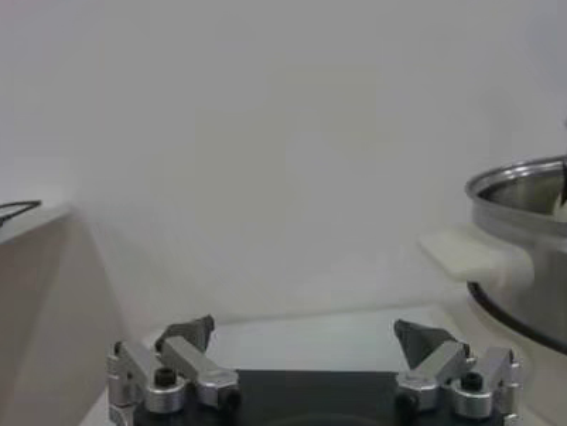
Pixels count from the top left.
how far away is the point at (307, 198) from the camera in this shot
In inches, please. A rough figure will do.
about 25 in
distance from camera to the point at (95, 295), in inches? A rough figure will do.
about 27 in
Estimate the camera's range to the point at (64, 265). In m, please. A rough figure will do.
about 0.69 m
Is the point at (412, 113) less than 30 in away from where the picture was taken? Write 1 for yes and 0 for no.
1
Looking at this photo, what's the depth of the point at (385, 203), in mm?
about 641 mm
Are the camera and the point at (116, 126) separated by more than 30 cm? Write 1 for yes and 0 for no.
1
